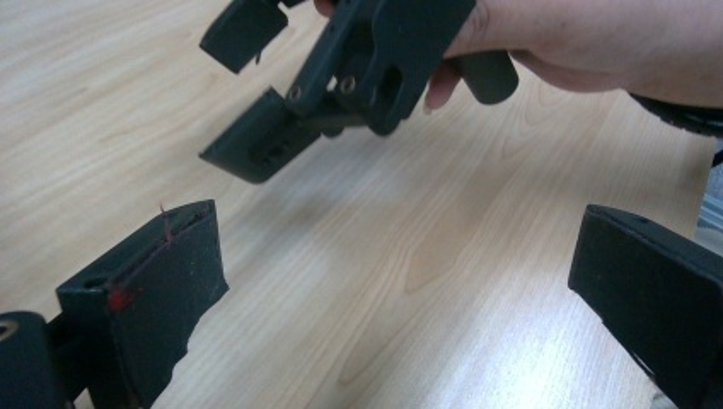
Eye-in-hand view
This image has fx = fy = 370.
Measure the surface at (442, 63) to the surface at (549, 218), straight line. Roughly 12.9 centimeters.
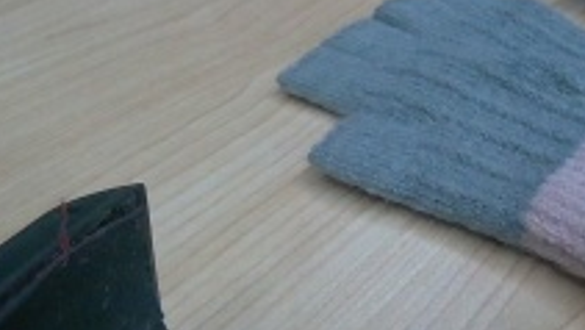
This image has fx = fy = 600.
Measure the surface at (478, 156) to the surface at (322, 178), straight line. Roughly 4.6 centimeters.
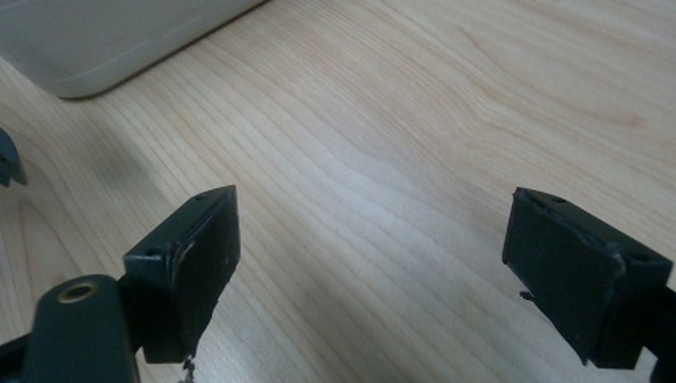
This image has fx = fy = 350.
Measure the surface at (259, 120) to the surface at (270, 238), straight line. Roughly 6.4 centimeters.
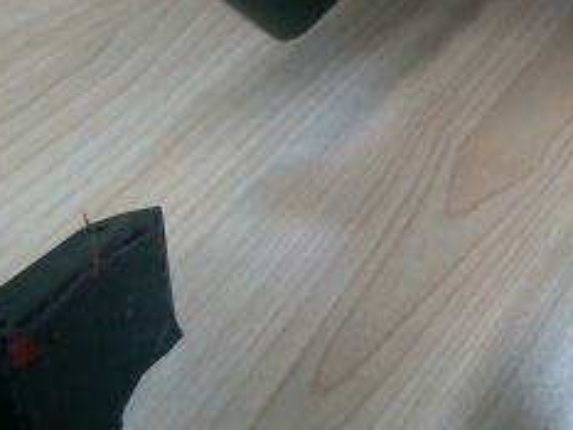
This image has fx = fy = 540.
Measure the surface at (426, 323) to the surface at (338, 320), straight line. Roughly 2.2 centimeters.
